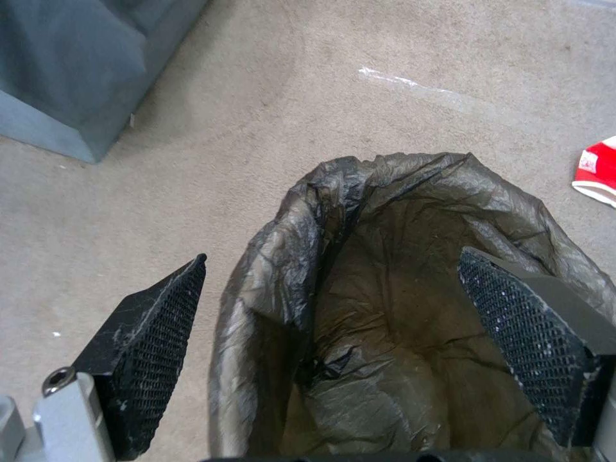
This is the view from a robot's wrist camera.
Input: How far away does point <584, 45> sit from the point where this was shot? Round it. Tell me briefly.
Output: Point <584, 45> is at a depth of 75 centimeters.
Input: Along the viewing direction, how far away is point <366, 348>? Round it. Tell me briefly.
Output: Point <366, 348> lies at roughly 43 centimeters from the camera.
Input: What depth does the camera see point <453, 422> at? Round it. Tell me briefly.
Output: Along the camera's viewing axis, point <453, 422> is 37 centimeters out.
Input: what's the real distance point <471, 128> to point <366, 348>
Round it. Tell me briefly.
Output: Measured point to point, point <471, 128> and point <366, 348> are 42 centimeters apart.
Input: ok so point <285, 225> and point <471, 128>, which one is further away from the camera in this shot
Tell me briefly.
Output: Looking at point <285, 225> and point <471, 128>, the one further back is point <471, 128>.
Input: Give me the depth of point <536, 152>. Round it. Tell me briefly.
Output: Along the camera's viewing axis, point <536, 152> is 60 centimeters out.
Input: What's the z-distance of point <15, 387> from the camera? Round it. Tell me briefly.
Output: The estimated depth of point <15, 387> from the camera is 40 centimeters.
